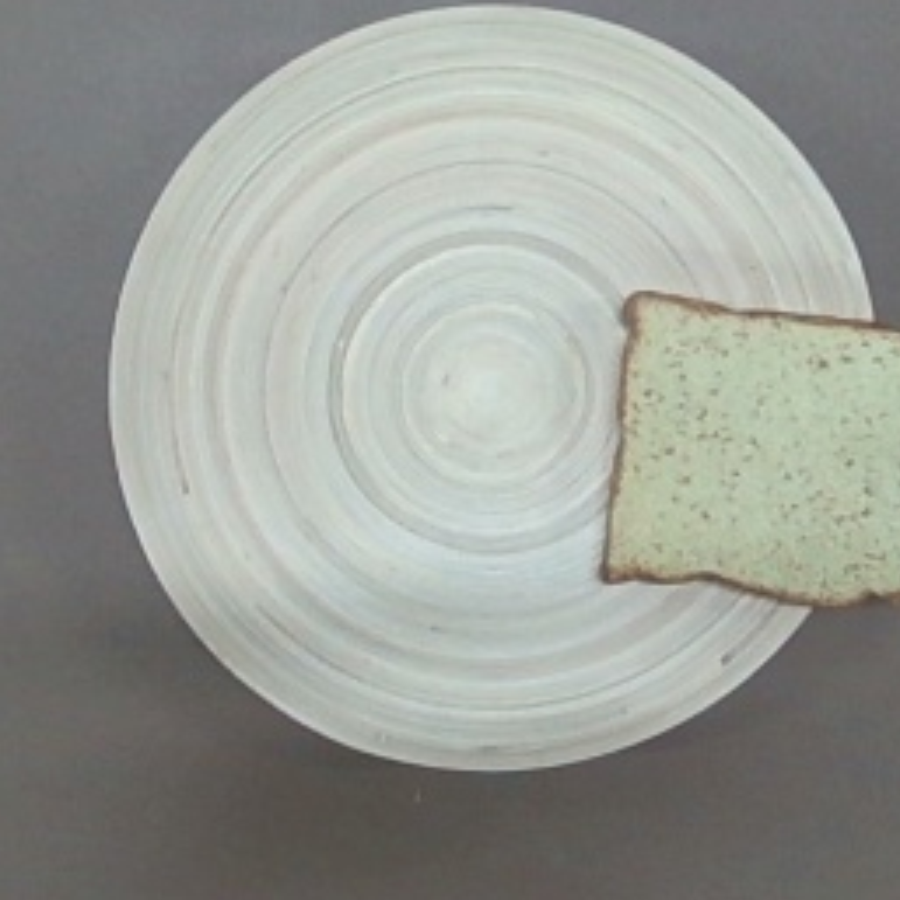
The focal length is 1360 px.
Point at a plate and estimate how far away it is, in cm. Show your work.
Position in the image: (390, 264)
Edge pixels: (397, 759), (558, 13)
Apparent size = √((558 − 397)² + (759 − 13)²) = 763 px
Real size ≈ 29.7 cm
Distance = focal length × real size / apparent size = 1360 × 29.7 / 763 = 52.9 cm
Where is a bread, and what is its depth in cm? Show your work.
Position in the image: (803, 464)
Edge pixels: (784, 601), (819, 320)
Apparent size = √((819 − 784)² + (601 − 320)²) = 283 px
Real size ≈ 10.8 cm
Distance = focal length × real size / apparent size = 1360 × 10.8 / 283 = 51.9 cm
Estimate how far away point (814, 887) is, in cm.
58.7
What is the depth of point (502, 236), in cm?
54.4
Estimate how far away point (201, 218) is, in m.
0.523
